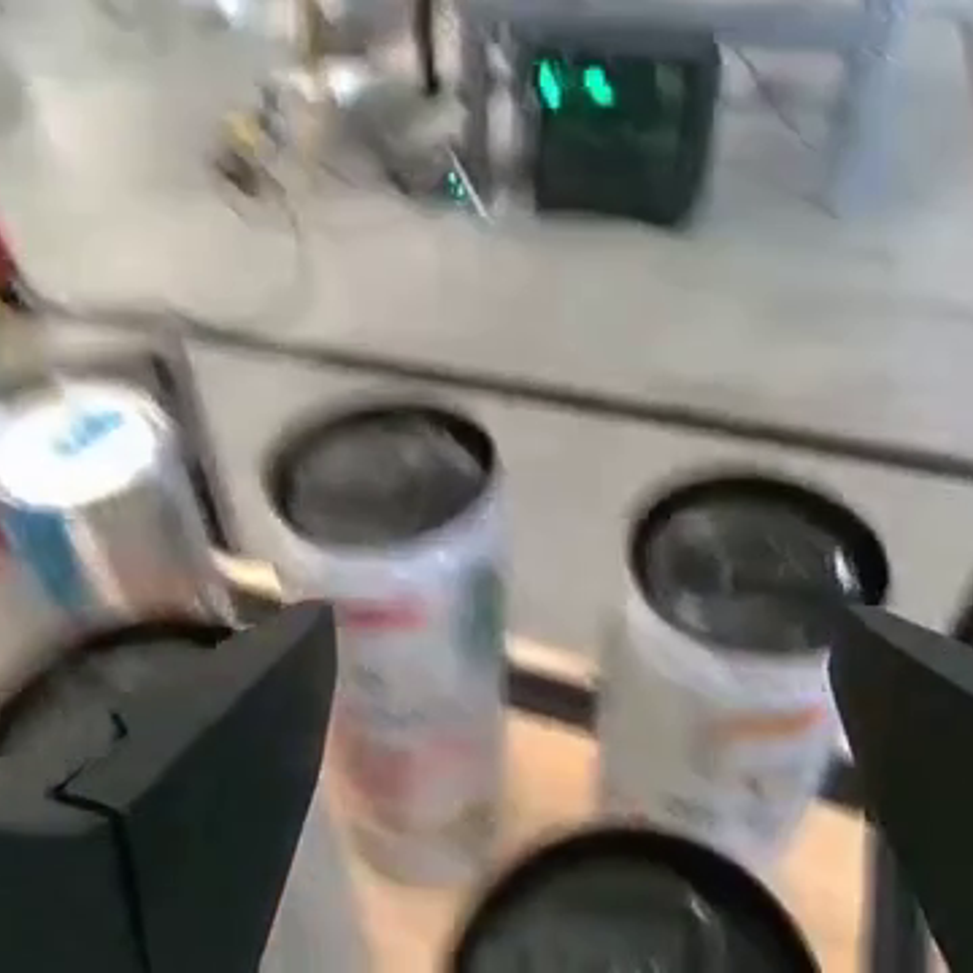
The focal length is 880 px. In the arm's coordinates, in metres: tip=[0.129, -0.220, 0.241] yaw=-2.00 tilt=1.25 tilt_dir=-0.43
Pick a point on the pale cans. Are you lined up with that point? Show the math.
Pale cans: at (398, 609)
Going straight down, the gripper lands at: (570, 958)
Offset right in the picture ≈ -0.036 m
Offset up in the picture ≈ 0.062 m
Picture right, in the arm's axes = (cos(yaw), sin(yaw)) = (cos(-2.00), sin(-2.00)) = (-0.416, -0.909)
Picture up, in the arm's axes = (-sin(yaw), cos(yaw)) = (0.909, -0.416)
Move = offset right * picture right + offset up * picture up = -0.036 * (-0.416, -0.909) + 0.062 * (0.909, -0.416) = (0.071, 0.007) m
New position = tip + move = (0.129, -0.220) + (0.071, 0.007) = (0.200, -0.213) m
Distance to move = sqrt(0.071^2 + 0.007^2) = 0.071 m
Lined up (within 0.02 m)? 0.071 >= 0.02, so no
